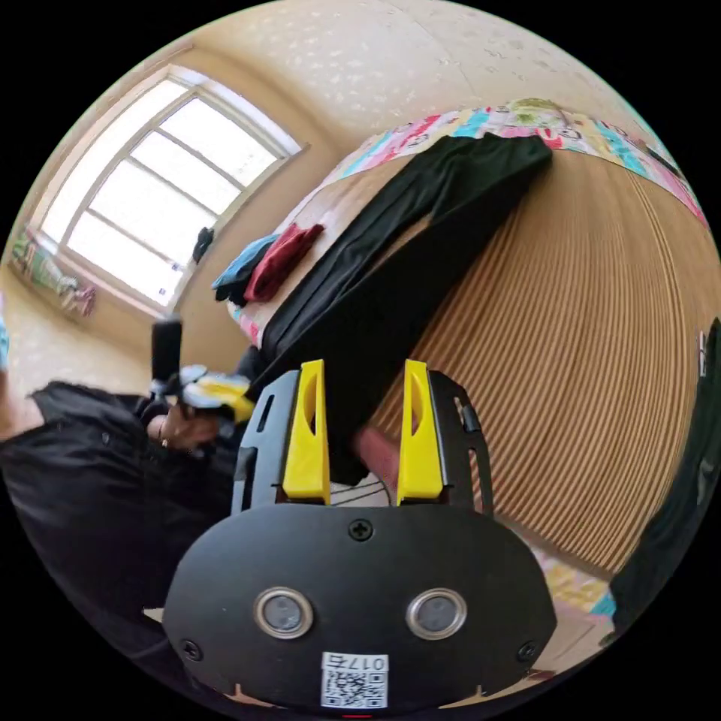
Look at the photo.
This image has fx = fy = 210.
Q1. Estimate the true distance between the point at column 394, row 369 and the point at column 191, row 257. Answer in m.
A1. About 1.826 metres, straight-line.

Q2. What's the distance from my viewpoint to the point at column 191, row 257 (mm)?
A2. I'd say 1171 millimetres.

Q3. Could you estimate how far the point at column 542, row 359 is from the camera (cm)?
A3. It's roughly 17.3 centimetres from the lens.

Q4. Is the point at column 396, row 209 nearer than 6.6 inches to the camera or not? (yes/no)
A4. No.

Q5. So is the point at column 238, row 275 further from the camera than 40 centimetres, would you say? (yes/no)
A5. Yes.

